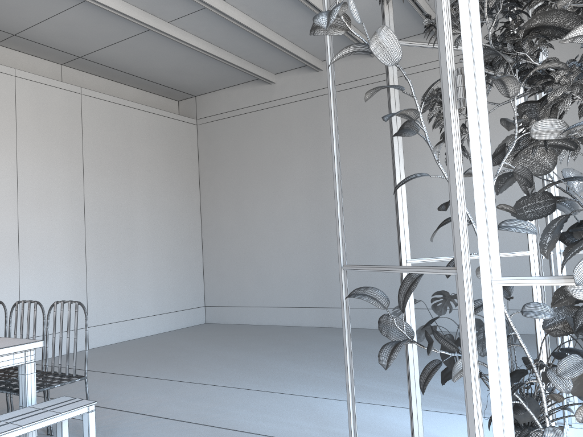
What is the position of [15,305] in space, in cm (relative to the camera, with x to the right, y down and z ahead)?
(-217, 68, 397)

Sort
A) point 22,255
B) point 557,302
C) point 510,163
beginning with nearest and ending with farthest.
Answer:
1. point 510,163
2. point 557,302
3. point 22,255

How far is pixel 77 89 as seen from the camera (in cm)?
748

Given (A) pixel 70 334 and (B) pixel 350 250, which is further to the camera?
(B) pixel 350 250

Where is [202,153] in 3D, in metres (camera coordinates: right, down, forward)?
(-1.69, -1.23, 9.59)

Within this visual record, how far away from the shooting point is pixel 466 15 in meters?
1.34

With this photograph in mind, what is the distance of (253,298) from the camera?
8.88m

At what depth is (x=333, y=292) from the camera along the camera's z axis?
8.05 m

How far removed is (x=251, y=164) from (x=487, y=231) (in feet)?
25.7

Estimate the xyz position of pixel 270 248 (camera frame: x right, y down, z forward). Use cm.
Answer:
(-36, 53, 871)

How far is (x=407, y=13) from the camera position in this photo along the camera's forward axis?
22.2 ft

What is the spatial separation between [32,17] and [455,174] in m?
6.58

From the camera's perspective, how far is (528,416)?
6.37ft

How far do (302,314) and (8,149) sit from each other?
4.91 m

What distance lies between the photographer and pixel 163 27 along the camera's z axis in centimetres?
653

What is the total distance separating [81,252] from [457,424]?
18.9 ft

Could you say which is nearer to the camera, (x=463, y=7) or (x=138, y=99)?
(x=463, y=7)

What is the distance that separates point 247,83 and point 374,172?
300cm

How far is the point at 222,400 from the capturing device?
434 centimetres

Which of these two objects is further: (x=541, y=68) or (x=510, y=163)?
(x=510, y=163)

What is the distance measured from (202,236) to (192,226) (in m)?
0.30

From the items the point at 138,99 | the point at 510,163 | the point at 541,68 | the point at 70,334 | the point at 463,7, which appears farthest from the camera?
the point at 138,99

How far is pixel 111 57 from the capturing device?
301 inches
